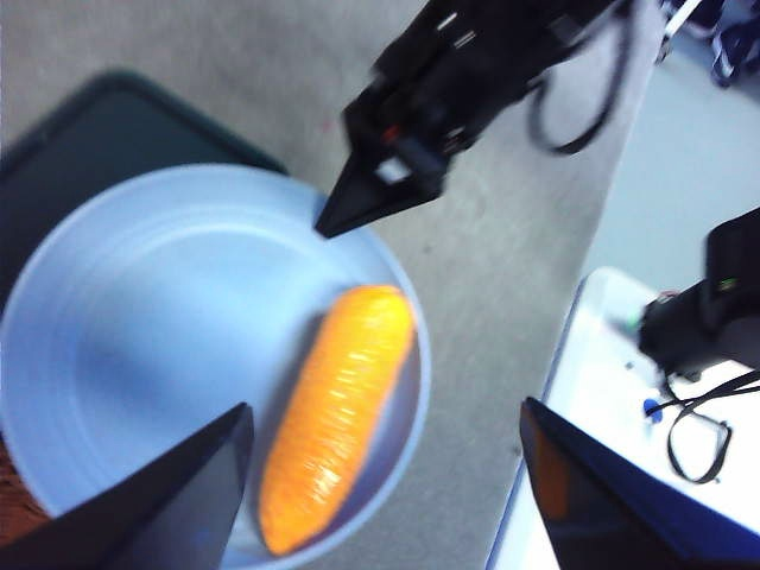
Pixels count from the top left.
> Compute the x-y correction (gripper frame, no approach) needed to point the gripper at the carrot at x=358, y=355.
0.7 in left, 2.5 in down
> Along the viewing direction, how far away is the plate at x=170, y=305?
About 11.6 in
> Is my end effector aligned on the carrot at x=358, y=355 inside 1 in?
No
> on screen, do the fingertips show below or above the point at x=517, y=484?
Above
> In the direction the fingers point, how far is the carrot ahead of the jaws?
About 5.8 in
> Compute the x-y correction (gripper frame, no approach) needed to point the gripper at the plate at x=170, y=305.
4.7 in left, 1.7 in down
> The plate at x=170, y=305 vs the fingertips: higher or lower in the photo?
Higher
